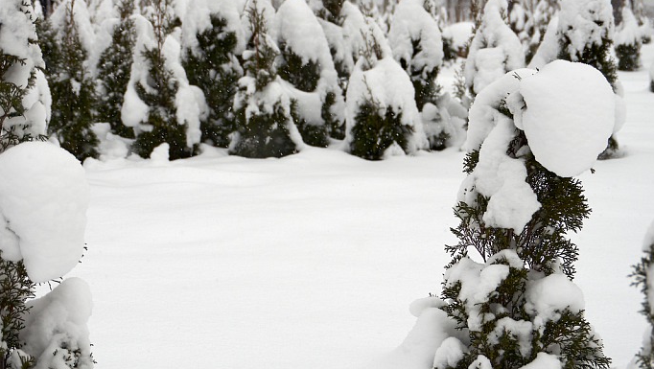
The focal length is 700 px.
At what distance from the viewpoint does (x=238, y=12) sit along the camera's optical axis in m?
10.2

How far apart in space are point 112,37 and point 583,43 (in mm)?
6614

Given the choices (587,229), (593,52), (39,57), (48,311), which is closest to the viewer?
(48,311)

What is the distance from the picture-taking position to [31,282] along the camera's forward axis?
2.91 m

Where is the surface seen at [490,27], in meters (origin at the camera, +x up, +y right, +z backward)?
(2.26, 2.35, -10.13)

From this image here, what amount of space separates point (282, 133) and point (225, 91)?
1.17 metres

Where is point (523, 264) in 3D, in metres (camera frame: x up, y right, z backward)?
(-0.39, 0.96, -3.45)

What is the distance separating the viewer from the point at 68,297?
10.4 ft

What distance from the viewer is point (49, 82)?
8967 mm

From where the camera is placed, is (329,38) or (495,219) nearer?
(495,219)

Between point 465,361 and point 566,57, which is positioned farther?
point 566,57

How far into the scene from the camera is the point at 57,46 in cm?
952

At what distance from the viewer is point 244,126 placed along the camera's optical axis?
965 cm

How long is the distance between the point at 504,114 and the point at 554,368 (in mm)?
1241

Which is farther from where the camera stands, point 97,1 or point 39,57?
point 97,1

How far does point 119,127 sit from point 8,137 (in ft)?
23.0

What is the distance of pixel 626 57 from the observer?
2056cm

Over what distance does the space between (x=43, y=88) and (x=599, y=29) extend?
21.7 feet

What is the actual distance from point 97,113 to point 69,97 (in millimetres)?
818

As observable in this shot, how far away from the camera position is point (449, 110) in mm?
10947

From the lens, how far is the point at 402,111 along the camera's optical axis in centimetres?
954

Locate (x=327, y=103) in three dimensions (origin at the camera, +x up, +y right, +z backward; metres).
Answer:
(1.22, 0.01, -10.58)

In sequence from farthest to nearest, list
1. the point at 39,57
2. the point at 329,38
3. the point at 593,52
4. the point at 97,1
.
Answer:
the point at 97,1 → the point at 329,38 → the point at 593,52 → the point at 39,57
